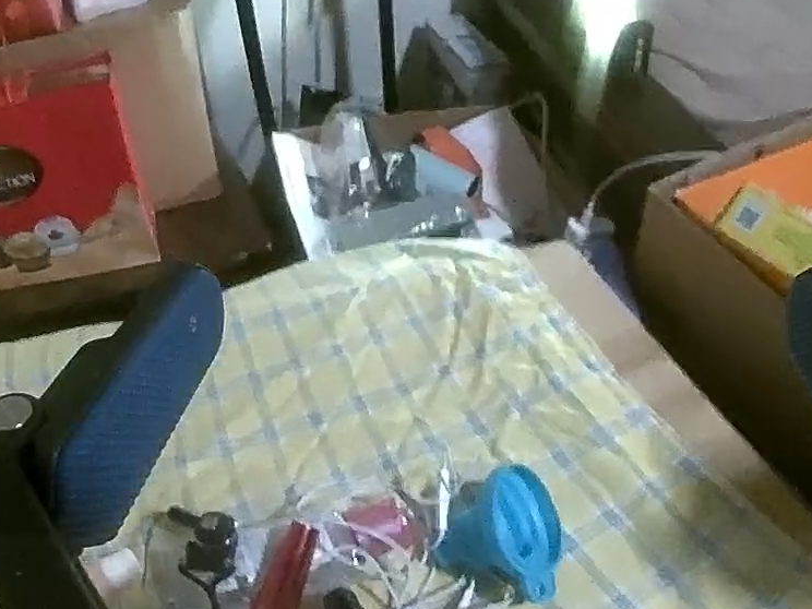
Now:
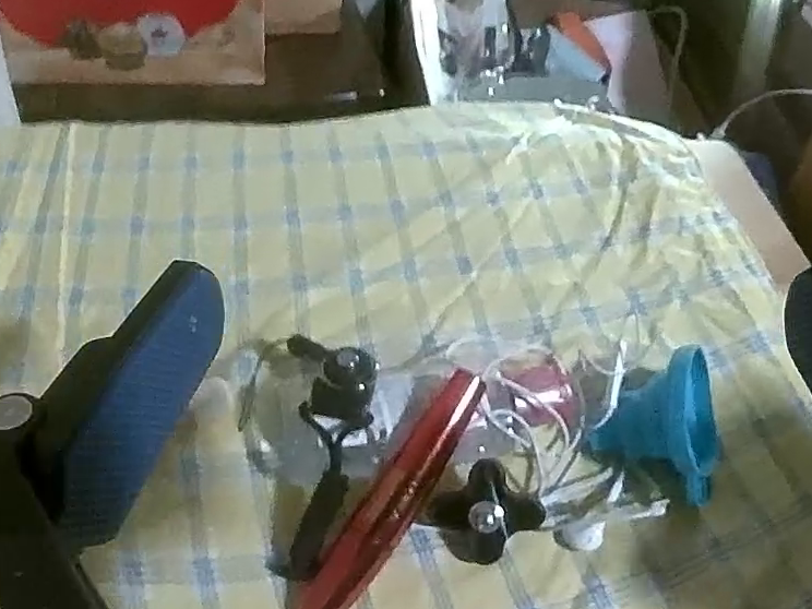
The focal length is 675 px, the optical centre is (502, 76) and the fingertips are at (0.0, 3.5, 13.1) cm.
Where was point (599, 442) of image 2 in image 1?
[444, 558]
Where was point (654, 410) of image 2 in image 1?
[477, 530]
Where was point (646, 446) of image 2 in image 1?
[481, 559]
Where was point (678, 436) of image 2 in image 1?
[498, 548]
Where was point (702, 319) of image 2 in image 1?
[542, 426]
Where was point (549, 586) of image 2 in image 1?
out of view
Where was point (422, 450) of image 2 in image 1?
[279, 588]
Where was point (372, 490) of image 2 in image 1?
out of view
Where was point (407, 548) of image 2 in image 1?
out of view
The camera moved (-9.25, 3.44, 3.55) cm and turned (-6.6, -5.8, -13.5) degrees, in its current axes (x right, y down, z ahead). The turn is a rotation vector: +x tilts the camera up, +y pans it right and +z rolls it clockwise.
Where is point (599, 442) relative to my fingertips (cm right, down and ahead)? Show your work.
Same point in image 1: (444, 558)
Lens distortion: too large to triangulate
Estimated depth ~ 26.0 cm
Right of the camera ~ 4.2 cm
Down from the camera ~ 15.9 cm
Offset = (right, down, depth) - fingertips = (4.2, 15.9, 26.0) - (0.0, 3.5, 13.1) = (4.2, 12.4, 12.9) cm
Between the fingers? no
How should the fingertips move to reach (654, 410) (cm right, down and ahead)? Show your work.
Same point in image 1: (477, 530)
Lens distortion: too large to triangulate
Estimated depth ~ 24.7 cm
Right of the camera ~ 6.2 cm
Down from the camera ~ 13.7 cm
Offset = (right, down, depth) - fingertips = (6.2, 13.7, 24.7) - (0.0, 3.5, 13.1) = (6.2, 10.2, 11.6) cm
Between the fingers? no
